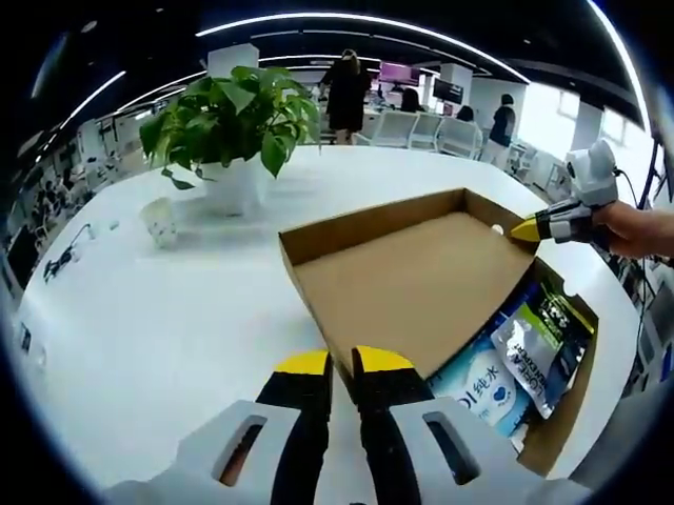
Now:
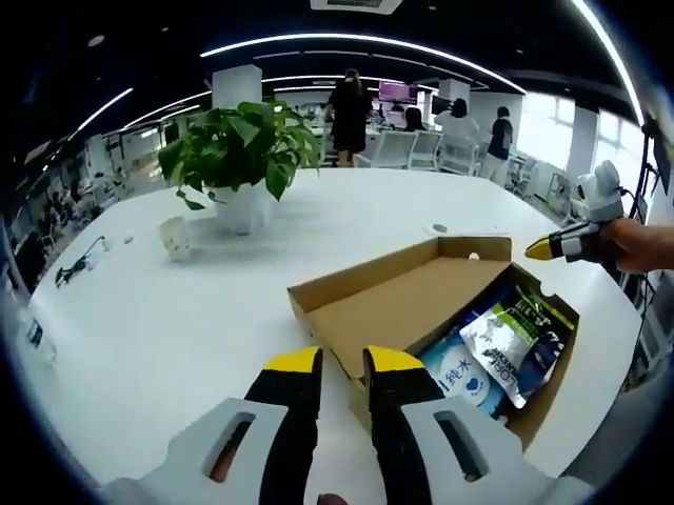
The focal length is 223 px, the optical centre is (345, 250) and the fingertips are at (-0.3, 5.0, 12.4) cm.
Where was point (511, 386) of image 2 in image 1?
[539, 395]
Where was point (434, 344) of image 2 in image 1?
[462, 350]
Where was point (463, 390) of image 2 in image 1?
[491, 401]
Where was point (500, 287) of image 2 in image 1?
[527, 285]
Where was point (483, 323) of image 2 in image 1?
[512, 325]
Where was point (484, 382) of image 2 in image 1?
[512, 391]
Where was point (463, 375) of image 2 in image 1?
[491, 384]
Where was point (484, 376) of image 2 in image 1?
[512, 384]
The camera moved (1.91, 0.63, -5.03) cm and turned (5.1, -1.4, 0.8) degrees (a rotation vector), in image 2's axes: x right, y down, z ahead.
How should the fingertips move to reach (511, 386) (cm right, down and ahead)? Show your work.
In image 1: (539, 395)
Lens distortion: too large to triangulate
Depth by eye: about 14.5 cm
Right of the camera: about 16.9 cm
Down from the camera: about 13.7 cm
Offset = (right, down, depth) - fingertips = (16.9, 13.7, 14.5) - (-0.3, 5.0, 12.4) = (17.2, 8.7, 2.1) cm
Between the fingers? no
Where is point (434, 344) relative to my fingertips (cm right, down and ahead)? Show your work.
In image 1: (462, 350)
Lens distortion: too large to triangulate
Depth by eye: about 21.1 cm
Right of the camera: about 9.6 cm
Down from the camera: about 10.1 cm
Offset = (right, down, depth) - fingertips = (9.6, 10.1, 21.1) - (-0.3, 5.0, 12.4) = (9.9, 5.1, 8.7) cm
Between the fingers? no
